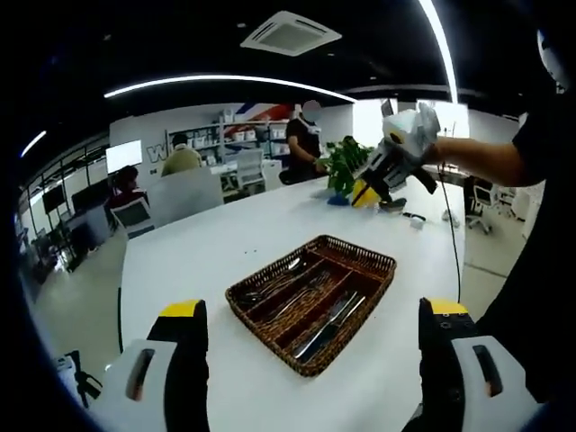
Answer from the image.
Camera distance of pixel (178,257), in mm? Reply in plain English.
Approximately 568 millimetres.

Work out how far pixel (206,106) is from pixel (326,237). (Unit: mm) Reply in plain English.
About 5163 millimetres.

Quick one: depth of pixel (345,177), in mm? Reply in plain English.
Somewhere near 826 millimetres.

